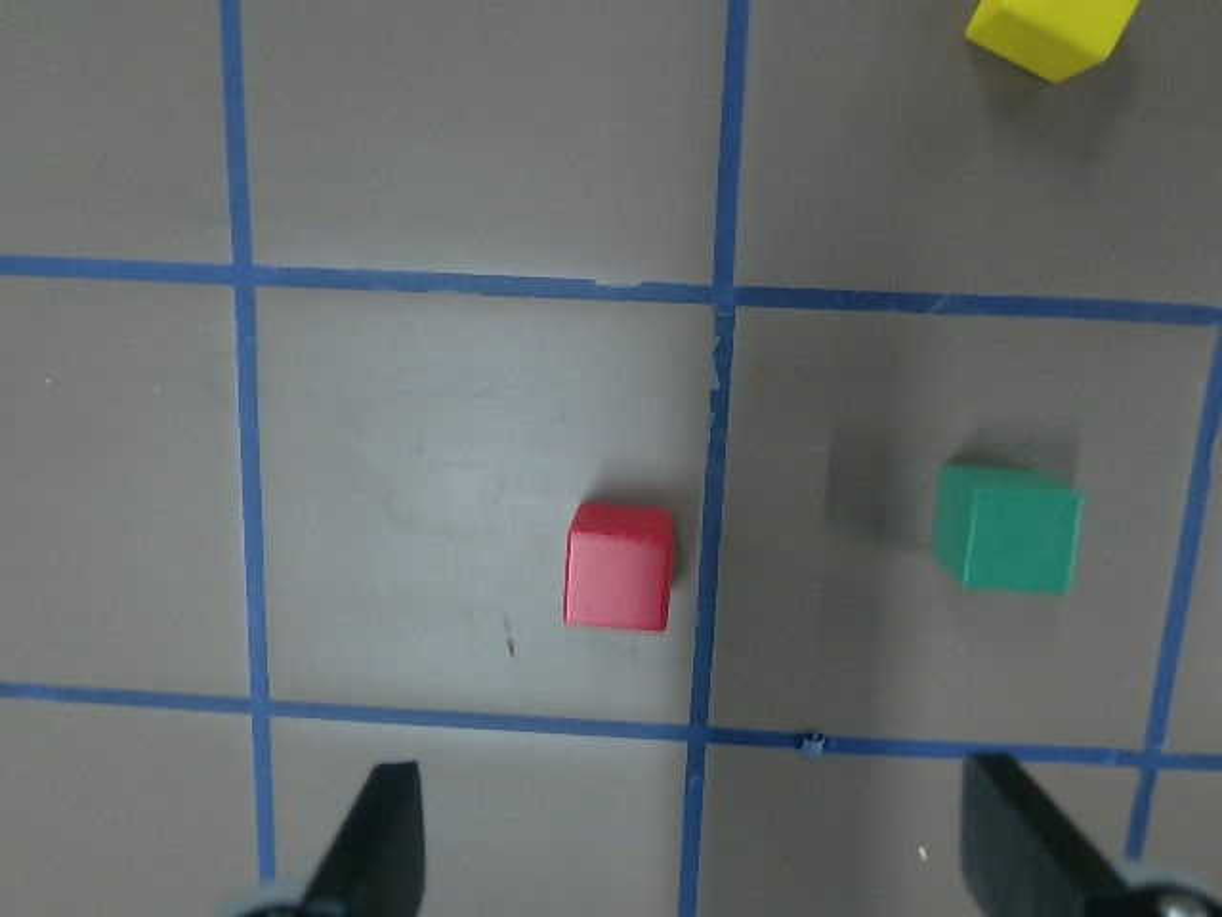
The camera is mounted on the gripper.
Question: i wonder if the block at (621, 545) is wider than 20 millimetres
A: Yes
B: No
Answer: A

Question: What's the z-distance of the block at (621, 545) from the camera?
A: 409 millimetres
B: 1564 millimetres
C: 800 millimetres
Answer: A

Question: Could you estimate how far the green cube is from the camera?
A: 397 millimetres
B: 60 millimetres
C: 113 millimetres
D: 212 millimetres
Answer: A

